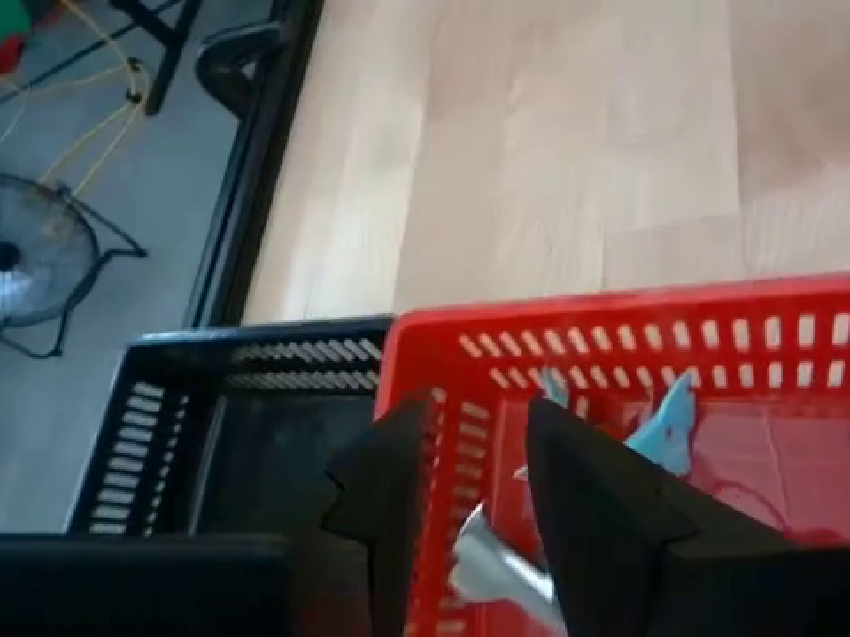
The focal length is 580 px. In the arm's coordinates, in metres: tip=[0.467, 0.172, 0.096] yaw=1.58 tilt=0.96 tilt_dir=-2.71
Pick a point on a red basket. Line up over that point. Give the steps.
Red basket: at (829, 360)
Going straight down, the gripper lands at: (604, 507)
Gap right in the picture: about 0.068 m
Gap up in the picture: about 0.025 m
Picture right, in the arm's axes = (cos(yaw), sin(yaw)) = (cos(1.58), sin(1.58)) = (-0.009, 1.000)
Picture up, in the arm's axes = (-sin(yaw), cos(yaw)) = (-1.000, -0.009)
Move = gap right * picture right + gap up * picture up = 0.068 * (-0.009, 1.000) + 0.025 * (-1.000, -0.009) = (-0.026, 0.068) m
New position = tip + move = (0.467, 0.172) + (-0.026, 0.068) = (0.441, 0.240) m
Length of the move = sqrt((-0.026)^2 + 0.068^2) = 0.073 m
Already lined up (within 0.02 m)? 0.073 >= 0.02, so no
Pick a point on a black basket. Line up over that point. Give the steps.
Black basket: at (239, 404)
Going straight down, the gripper lands at: (604, 507)
Gap right in the picture: about -0.164 m
Gap up in the picture: about 0.064 m
Picture right, in the arm's axes = (cos(yaw), sin(yaw)) = (cos(1.58), sin(1.58)) = (-0.009, 1.000)
Picture up, in the arm's axes = (-sin(yaw), cos(yaw)) = (-1.000, -0.009)
Move = gap right * picture right + gap up * picture up = -0.164 * (-0.009, 1.000) + 0.064 * (-1.000, -0.009) = (-0.063, -0.165) m
New position = tip + move = (0.467, 0.172) + (-0.063, -0.165) = (0.404, 0.007) m
Length of the move = sqrt((-0.063)^2 + (-0.165)^2) = 0.177 m
Already lined up (within 0.02 m)? 0.177 >= 0.02, so no
